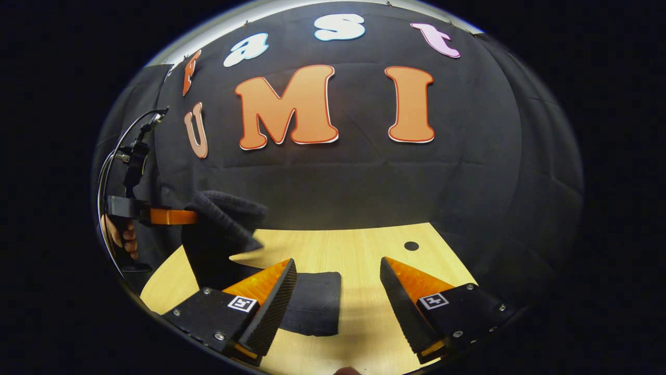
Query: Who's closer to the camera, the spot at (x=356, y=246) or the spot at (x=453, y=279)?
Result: The spot at (x=453, y=279).
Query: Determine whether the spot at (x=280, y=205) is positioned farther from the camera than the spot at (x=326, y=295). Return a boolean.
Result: True
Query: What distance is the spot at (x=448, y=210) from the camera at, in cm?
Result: 57.6 cm.
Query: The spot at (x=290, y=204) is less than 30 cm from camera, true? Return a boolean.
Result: False
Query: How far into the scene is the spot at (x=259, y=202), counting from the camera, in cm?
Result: 65.0 cm.
